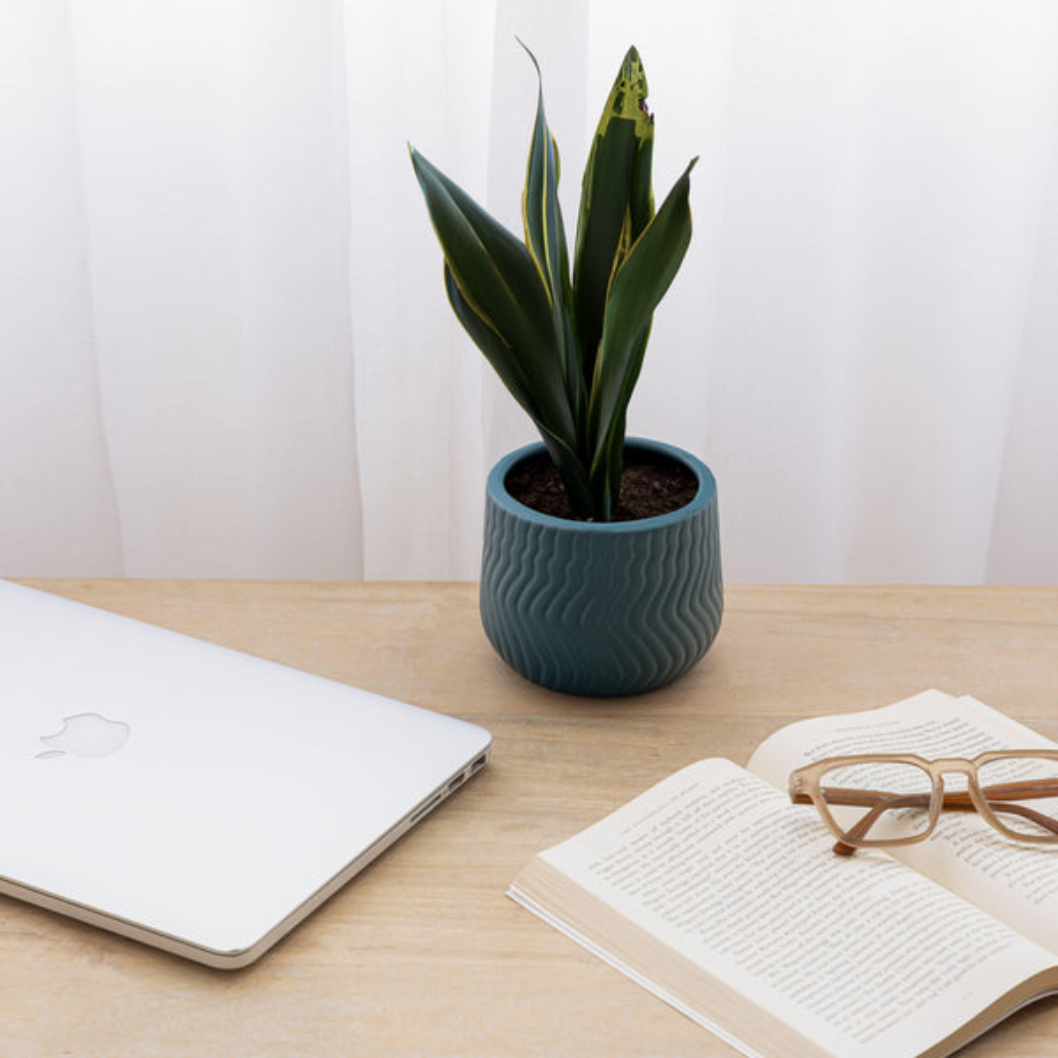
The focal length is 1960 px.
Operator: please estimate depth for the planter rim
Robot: 104.2 centimetres
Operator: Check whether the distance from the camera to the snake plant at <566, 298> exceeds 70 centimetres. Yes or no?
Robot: yes
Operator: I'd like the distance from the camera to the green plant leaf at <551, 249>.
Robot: 105.5 centimetres
